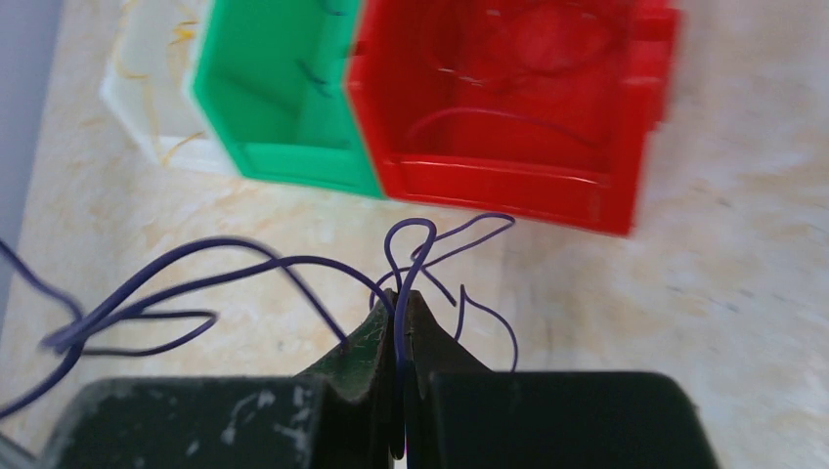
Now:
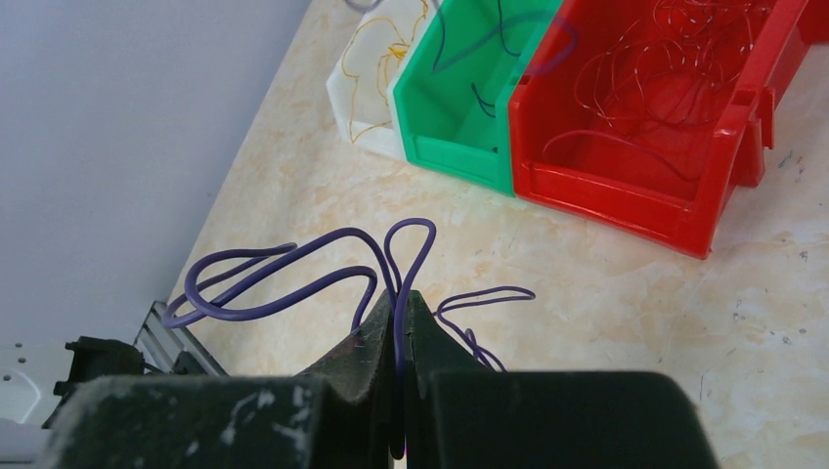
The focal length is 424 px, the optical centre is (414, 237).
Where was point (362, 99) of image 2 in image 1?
[161, 105]
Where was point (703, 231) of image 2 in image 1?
[625, 206]
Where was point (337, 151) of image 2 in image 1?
[156, 175]
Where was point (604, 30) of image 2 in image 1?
out of view
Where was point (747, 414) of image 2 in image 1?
[712, 403]
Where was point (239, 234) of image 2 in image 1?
[59, 308]
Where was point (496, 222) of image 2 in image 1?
[373, 230]
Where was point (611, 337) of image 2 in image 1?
[543, 345]
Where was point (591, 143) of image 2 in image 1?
[460, 110]
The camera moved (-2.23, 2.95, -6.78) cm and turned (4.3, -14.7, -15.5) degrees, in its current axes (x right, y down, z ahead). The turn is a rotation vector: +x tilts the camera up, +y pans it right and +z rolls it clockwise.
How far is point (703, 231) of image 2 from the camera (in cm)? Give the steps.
In image 1: (625, 206)
Lens distortion: small
Without the rotation = (625, 206) rotated by (-4.3, 14.7, 15.5) degrees = (780, 320)
Shift in y = 320 - 231 = 89 px
Pixels from centre = 320 - 237 = 83 px
Depth = (focal length × move down - pixels from centre × move ahead) / shift = (424 × 2.95 - 83 × (-6.78)) / 89 = (1250.8 - (-562.74)) / 89 = 1813.54 / 89 = 20.4 cm
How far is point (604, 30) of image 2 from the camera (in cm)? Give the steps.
In image 1: out of view, so can't triangulate
Depth by eye ≈ 27.4 cm
